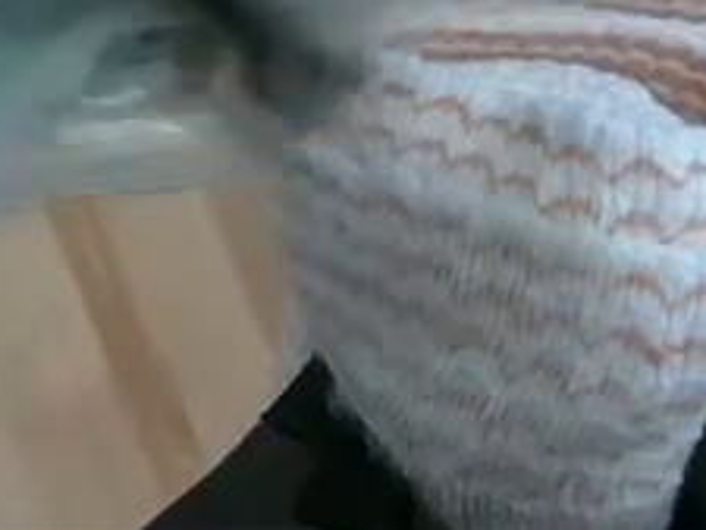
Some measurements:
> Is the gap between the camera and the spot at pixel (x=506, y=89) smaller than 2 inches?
no
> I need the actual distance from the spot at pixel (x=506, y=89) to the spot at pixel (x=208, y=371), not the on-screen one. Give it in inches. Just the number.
5.8
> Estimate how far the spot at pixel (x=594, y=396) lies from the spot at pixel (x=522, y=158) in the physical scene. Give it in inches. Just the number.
0.7
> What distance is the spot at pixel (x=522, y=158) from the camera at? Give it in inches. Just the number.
2.7
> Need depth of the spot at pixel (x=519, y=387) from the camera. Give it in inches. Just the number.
2.8
